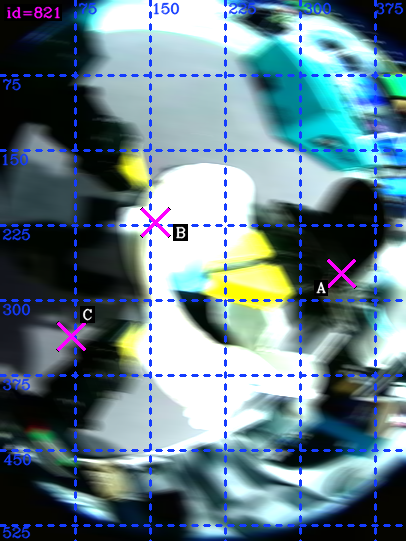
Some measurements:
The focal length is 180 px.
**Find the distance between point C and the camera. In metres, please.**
0.149 m

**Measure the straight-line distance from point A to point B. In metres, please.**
0.143 m

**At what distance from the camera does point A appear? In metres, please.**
0.111 m

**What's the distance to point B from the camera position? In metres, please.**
0.102 m

